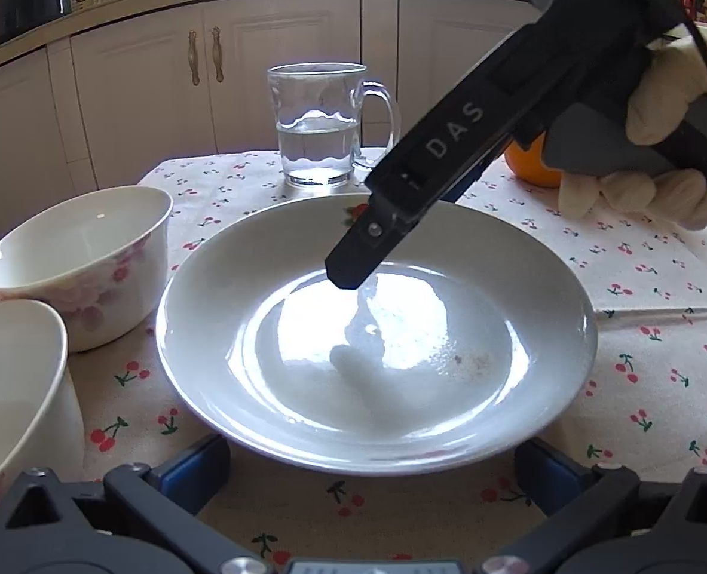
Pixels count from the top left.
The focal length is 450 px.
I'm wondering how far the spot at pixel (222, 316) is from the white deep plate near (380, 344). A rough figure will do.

Roughly 7 cm.

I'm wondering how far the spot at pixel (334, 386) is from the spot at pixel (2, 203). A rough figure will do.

Roughly 146 cm.

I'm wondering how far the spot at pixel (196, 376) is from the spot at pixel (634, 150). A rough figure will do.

Roughly 18 cm.

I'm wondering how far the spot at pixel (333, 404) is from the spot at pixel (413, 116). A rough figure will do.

Roughly 103 cm.

